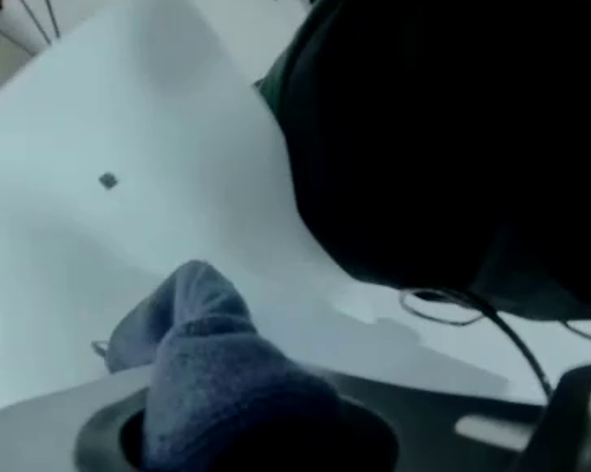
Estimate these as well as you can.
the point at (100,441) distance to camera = 0.043 metres
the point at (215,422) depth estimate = 0.054 metres
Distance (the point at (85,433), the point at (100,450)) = 0.007 metres
